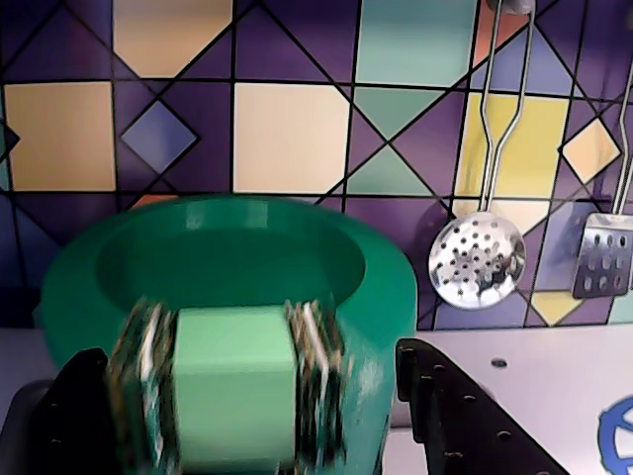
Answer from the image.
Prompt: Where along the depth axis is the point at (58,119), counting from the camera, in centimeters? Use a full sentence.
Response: In this image, the depth of the point at (58,119) is roughly 27.7 cm.

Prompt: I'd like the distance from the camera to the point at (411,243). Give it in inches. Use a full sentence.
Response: From the viewpoint of this photo, the point at (411,243) is 12.8 in away.

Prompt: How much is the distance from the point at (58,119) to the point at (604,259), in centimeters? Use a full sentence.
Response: The direct distance between the point at (58,119) and the point at (604,259) works out to 27.6 cm.

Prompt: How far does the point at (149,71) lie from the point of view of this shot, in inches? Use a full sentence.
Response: Seen from the camera, the point at (149,71) lies at a depth of 10.7 in.

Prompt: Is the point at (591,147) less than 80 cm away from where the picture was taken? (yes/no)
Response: yes

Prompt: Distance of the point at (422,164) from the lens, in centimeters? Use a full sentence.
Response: The estimated depth of the point at (422,164) from the camera is 30.6 cm.

